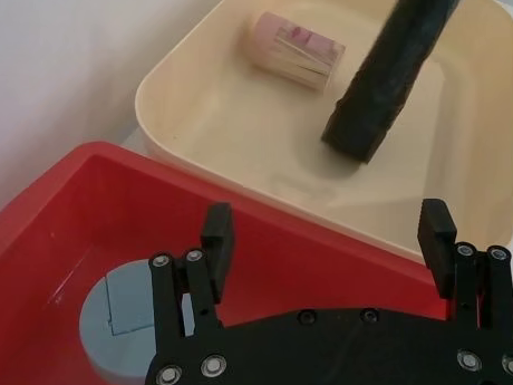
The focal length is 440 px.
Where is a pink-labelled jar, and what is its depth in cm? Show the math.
Location: (288, 46)
Endpoints: (278, 75), (299, 26)
Size in the image = √((299 - 278)² + (75 - 26)²) = 53 px
Real size ≈ 5.0 cm
Distance = focal length · real size / size in the image = 440 · 5.0 / 53 = 41.5 cm
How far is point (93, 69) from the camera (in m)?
0.29
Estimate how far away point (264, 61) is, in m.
0.42
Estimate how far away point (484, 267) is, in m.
0.14
